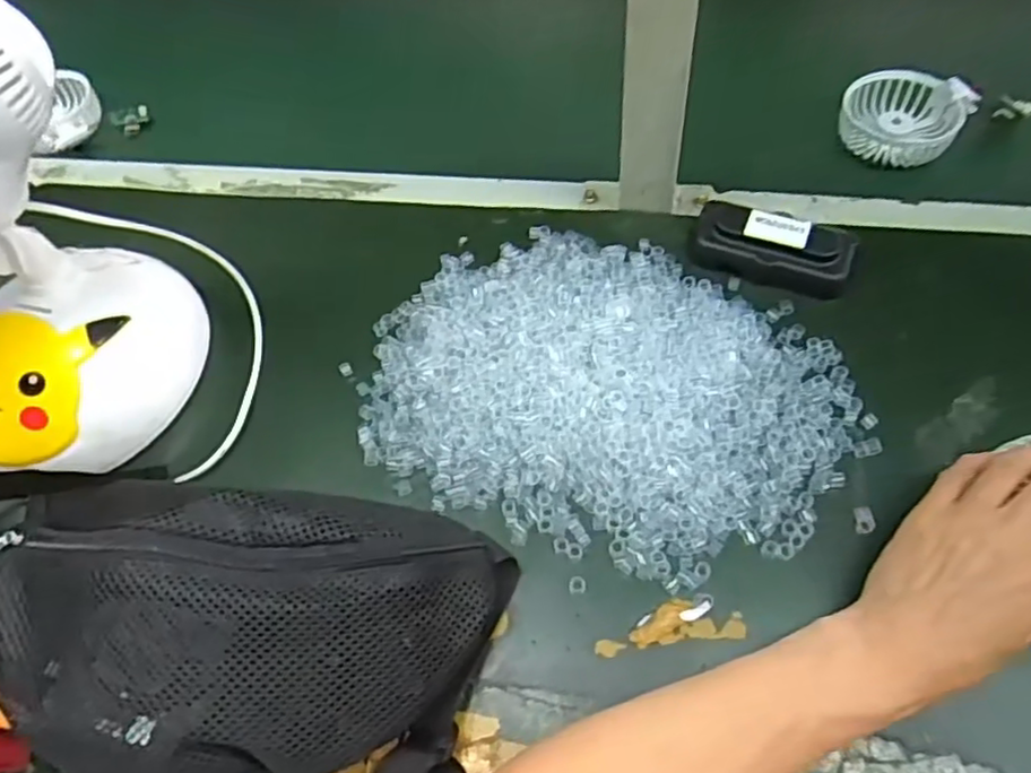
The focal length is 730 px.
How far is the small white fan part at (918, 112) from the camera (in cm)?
61.2
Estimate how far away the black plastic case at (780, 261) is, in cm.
51.1
